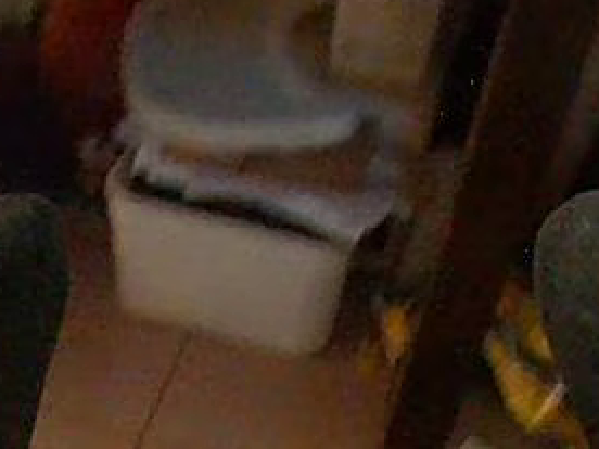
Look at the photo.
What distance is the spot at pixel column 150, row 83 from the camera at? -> Approx. 1046 millimetres.
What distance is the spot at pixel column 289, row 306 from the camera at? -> Approx. 1067 millimetres.
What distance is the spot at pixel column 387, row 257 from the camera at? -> Approx. 1024 millimetres.
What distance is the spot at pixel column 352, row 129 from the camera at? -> Approx. 1038 millimetres.
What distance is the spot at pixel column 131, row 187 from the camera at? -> Approx. 1010 millimetres.
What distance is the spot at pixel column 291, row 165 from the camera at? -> Approx. 997 millimetres.
